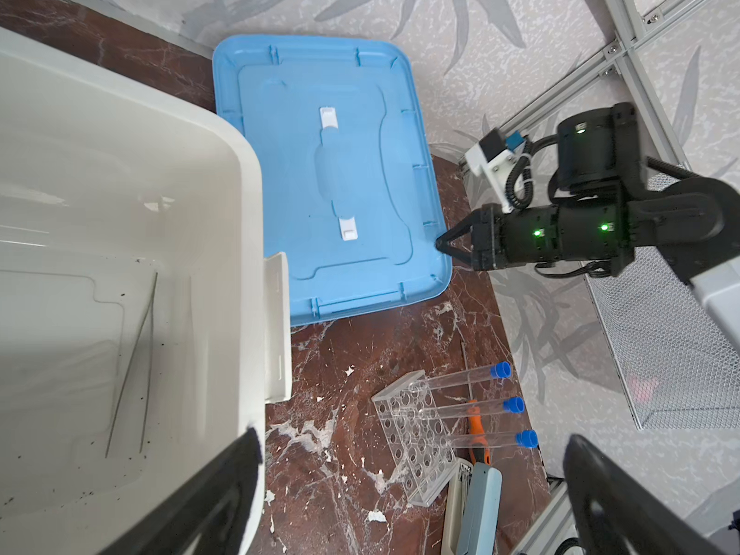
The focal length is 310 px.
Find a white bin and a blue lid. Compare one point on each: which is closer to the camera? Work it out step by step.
White bin: at (114, 180), depth ≈ 20.6 cm
Blue lid: at (348, 174), depth ≈ 39.3 cm
Compare the depths: 20.6 < 39.3
Closer to the camera: white bin
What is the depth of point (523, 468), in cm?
58.1
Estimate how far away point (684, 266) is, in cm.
24.0
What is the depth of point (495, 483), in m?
0.42
